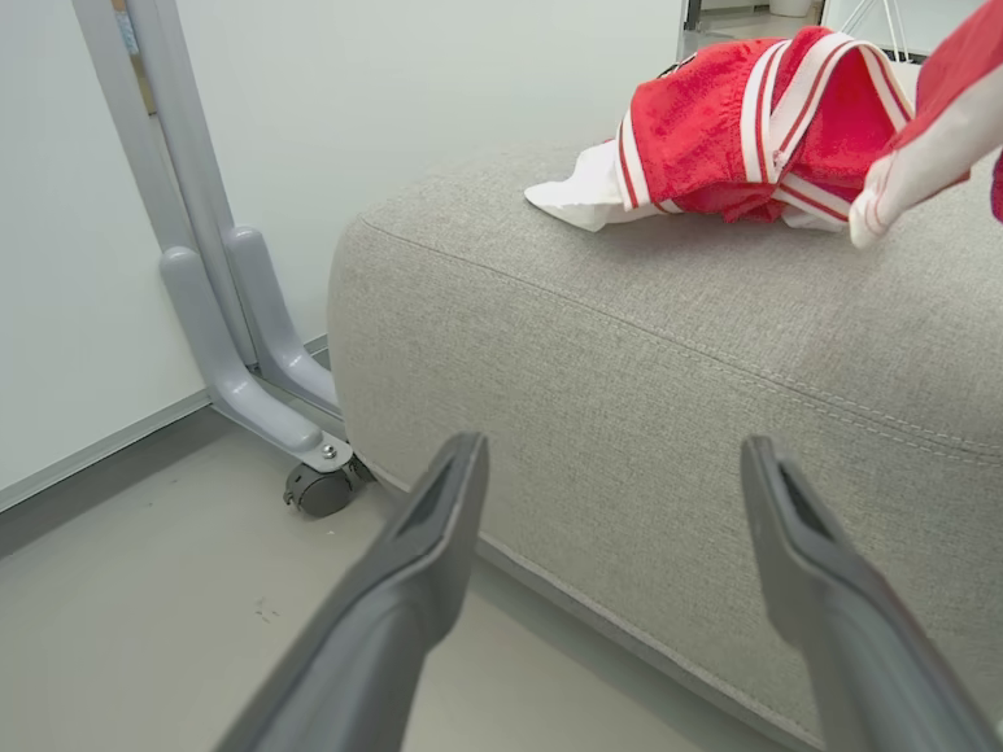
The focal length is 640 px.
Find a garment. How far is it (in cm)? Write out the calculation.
Pixel: (753, 134)
Edges: (717, 212), (718, 45)
Size in pixels = √((718 − 717)² + (212 − 45)²) = 167 px
True size ≈ 9.0 cm
Distance from the camera = focal length × true size / size in pixels = 640 × 9.0 / 167 = 34.5 cm
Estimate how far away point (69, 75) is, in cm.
49.3
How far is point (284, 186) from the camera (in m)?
0.682
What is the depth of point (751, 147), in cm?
34.3
